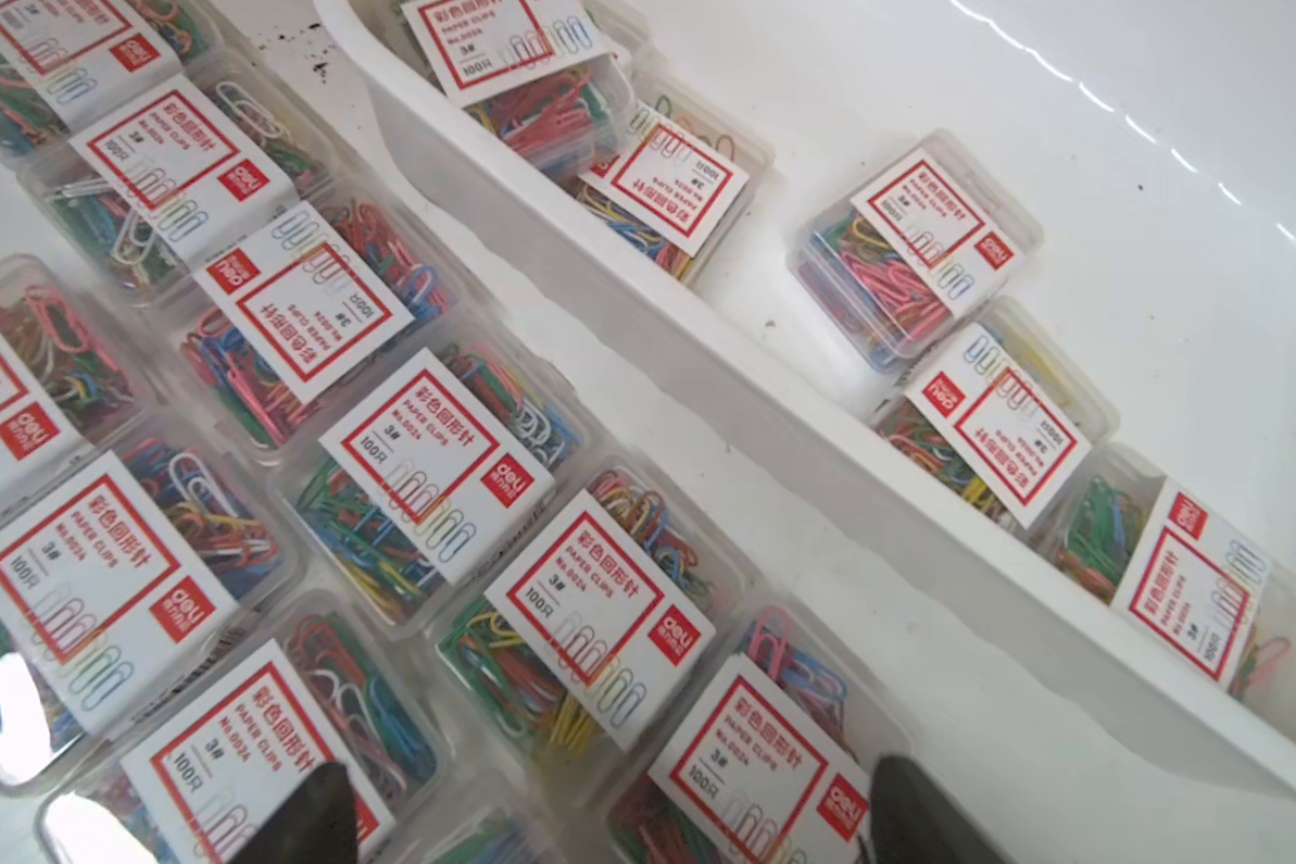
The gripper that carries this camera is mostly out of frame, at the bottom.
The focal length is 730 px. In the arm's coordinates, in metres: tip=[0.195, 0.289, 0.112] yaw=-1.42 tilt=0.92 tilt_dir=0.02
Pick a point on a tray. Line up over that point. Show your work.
Tray: at (1123, 91)
Going straight down, the gripper lands at: (543, 790)
Gap right in the image ≈ 0.219 m
Gap up in the image ≈ 0.232 m
Image right, in the arm's axes = (cos(yaw), sin(yaw)) = (cos(-1.42), sin(-1.42)) = (0.150, -0.989)
Image up, in the arm's axes = (-sin(yaw), cos(yaw)) = (0.989, 0.150)
Move = gap right × image right + gap up × image up = 0.219 × (0.150, -0.989) + 0.232 × (0.989, 0.150) = (0.262, -0.182) m
Target = tip + move = (0.195, 0.289) + (0.262, -0.182) = (0.457, 0.107) m
Length of the move = √(0.262² + (-0.182)²) = 0.319 m
Lined up to begin with (within 0.02 m)? 0.319 ≥ 0.02, so no
